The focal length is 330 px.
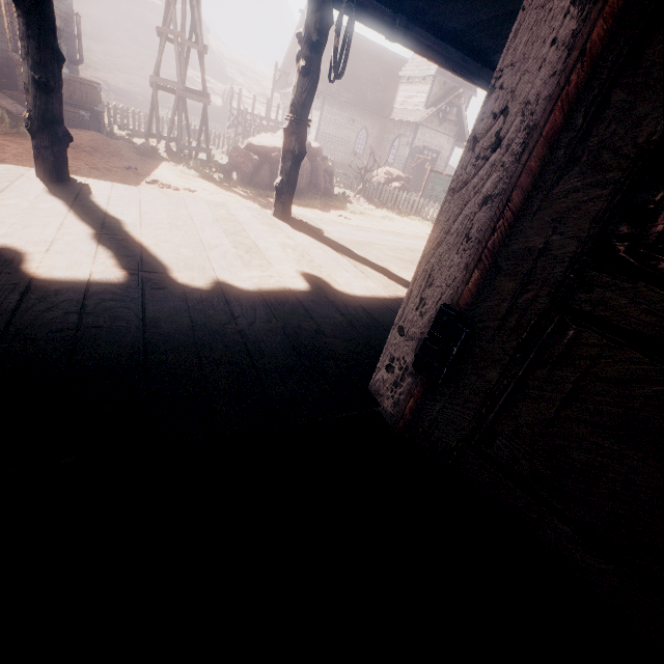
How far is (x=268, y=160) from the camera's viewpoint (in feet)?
37.4

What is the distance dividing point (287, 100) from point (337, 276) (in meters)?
34.3

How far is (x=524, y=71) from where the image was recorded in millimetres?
1006

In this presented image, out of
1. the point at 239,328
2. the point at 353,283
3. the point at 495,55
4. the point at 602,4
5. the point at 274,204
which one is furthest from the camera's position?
the point at 495,55

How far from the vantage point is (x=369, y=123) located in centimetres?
2689

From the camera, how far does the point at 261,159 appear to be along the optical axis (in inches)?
445

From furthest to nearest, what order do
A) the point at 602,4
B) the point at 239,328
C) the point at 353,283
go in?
the point at 353,283 > the point at 239,328 > the point at 602,4

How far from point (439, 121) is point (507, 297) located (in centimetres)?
2969

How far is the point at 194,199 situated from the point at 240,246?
1.68 m

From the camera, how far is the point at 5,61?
1048cm

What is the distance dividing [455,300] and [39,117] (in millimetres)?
4127

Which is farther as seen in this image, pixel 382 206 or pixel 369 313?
pixel 382 206

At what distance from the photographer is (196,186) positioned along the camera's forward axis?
9586 mm

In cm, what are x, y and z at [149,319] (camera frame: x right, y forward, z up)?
(-97, 176, 7)

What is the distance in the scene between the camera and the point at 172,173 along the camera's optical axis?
10.2 metres

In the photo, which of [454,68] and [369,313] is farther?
[454,68]

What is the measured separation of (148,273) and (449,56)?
5195 millimetres

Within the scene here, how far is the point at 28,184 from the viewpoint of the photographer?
3.08 metres

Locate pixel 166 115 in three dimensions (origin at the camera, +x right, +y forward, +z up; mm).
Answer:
(-11246, 22562, 14701)

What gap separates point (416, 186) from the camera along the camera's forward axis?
26516mm

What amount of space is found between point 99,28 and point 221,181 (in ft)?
150

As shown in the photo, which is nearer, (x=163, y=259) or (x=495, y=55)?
(x=163, y=259)

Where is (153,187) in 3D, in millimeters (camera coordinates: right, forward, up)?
(-4388, 8141, 3549)
